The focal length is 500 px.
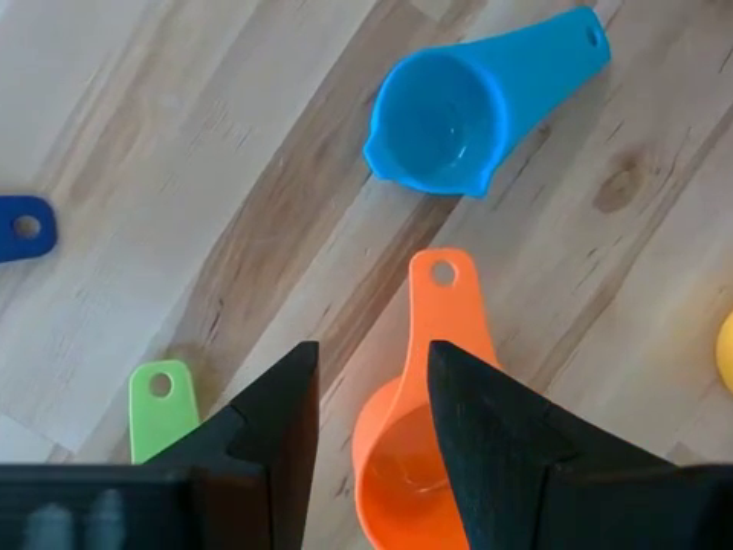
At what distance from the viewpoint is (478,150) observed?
9.08 inches

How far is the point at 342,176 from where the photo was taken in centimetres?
24.2

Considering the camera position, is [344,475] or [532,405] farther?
[344,475]

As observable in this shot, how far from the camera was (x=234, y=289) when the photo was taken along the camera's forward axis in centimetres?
24.2

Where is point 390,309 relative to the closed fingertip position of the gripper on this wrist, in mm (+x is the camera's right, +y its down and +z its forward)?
(9, -3, 144)

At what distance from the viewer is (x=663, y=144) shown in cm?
26.2

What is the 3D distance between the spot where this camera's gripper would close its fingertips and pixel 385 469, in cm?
13.0

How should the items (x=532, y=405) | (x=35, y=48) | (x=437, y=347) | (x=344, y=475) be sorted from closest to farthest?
1. (x=532, y=405)
2. (x=437, y=347)
3. (x=35, y=48)
4. (x=344, y=475)

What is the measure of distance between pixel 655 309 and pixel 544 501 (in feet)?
0.819

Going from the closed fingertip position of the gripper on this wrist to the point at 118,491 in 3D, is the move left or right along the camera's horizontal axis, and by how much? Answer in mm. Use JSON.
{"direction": "left", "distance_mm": 21}

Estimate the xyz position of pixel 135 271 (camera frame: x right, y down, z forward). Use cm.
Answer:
(-11.3, -0.2, 23.4)

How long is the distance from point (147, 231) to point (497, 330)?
0.602ft

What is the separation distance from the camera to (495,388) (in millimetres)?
83

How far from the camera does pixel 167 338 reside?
0.240 m

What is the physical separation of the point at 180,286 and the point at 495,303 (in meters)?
0.160

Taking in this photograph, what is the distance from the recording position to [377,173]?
0.210 m

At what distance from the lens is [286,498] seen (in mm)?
68

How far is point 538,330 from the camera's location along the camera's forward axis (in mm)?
266

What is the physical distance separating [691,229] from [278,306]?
219 mm

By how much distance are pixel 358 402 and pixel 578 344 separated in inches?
4.77

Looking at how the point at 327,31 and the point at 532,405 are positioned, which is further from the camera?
the point at 327,31

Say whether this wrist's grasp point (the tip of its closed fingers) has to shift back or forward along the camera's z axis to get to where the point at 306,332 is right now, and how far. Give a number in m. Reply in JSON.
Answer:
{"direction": "forward", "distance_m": 0.140}

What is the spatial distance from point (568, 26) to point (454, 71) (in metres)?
0.063

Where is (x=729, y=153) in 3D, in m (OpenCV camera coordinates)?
(0.188, -0.063, 0.267)

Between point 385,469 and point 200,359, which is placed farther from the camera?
point 200,359

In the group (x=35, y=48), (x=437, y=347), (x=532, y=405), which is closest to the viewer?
(x=532, y=405)

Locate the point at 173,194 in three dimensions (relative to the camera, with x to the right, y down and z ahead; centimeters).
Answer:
(-9.3, -3.8, 23.2)
